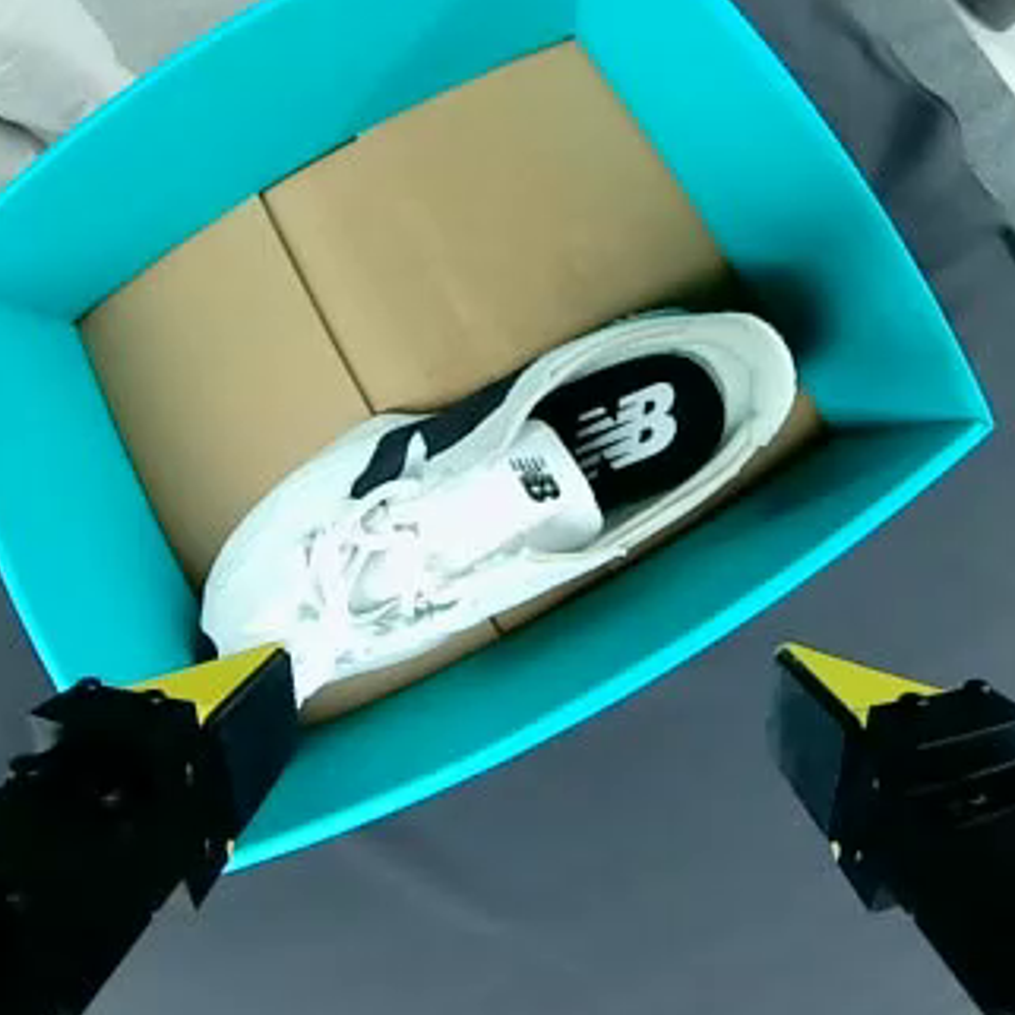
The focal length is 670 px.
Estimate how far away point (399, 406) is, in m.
0.343
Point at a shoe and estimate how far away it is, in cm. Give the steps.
Pixel: (428, 523)
Edge pixels: (455, 404), (544, 590)
Apparent size = √((544 - 455)² + (590 - 404)²) = 206 px
True size ≈ 8.4 cm
Depth = focal length · true size / apparent size = 670 · 8.4 / 206 = 27.3 cm
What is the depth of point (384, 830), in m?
0.330
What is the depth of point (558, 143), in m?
0.354
